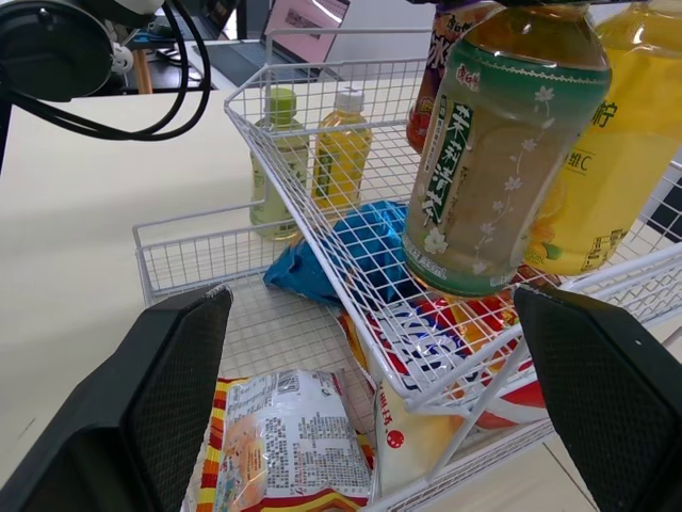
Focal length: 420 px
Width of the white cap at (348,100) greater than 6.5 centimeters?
no
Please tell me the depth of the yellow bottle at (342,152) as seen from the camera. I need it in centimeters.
40.6 centimeters
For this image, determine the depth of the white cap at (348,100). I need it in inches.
15.5 inches
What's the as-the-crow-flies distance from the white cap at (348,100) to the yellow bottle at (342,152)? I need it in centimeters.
4.7 centimeters
